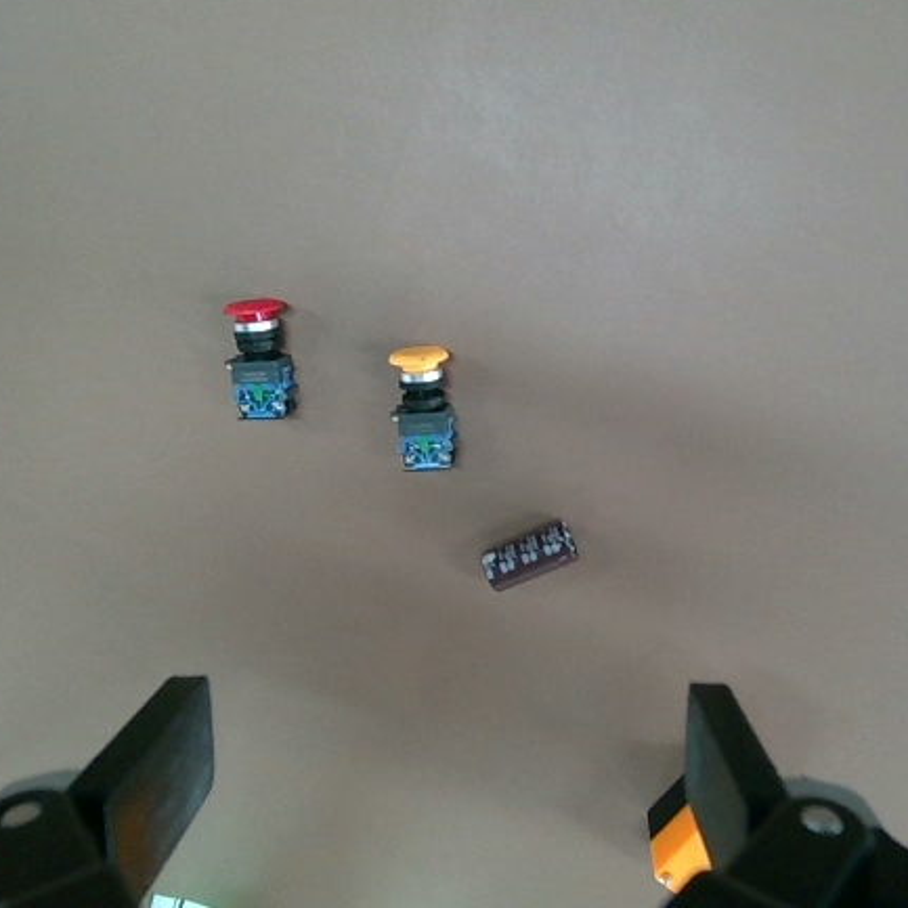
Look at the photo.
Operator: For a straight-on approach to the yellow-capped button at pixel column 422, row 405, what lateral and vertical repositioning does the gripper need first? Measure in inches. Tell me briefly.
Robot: Just 1.7 inches left and 0.7 inches up.
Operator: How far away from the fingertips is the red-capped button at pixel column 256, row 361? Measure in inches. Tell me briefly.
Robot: roughly 16.3 inches
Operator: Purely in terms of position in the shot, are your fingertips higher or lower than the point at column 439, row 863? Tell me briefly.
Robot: The fingertips are higher in the shot.
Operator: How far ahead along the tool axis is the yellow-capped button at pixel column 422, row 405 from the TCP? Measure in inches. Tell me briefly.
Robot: About 14.9 inches, forward only.
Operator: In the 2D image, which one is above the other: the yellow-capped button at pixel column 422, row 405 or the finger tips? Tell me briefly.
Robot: The yellow-capped button at pixel column 422, row 405 appears above the finger tips in the 2D image.
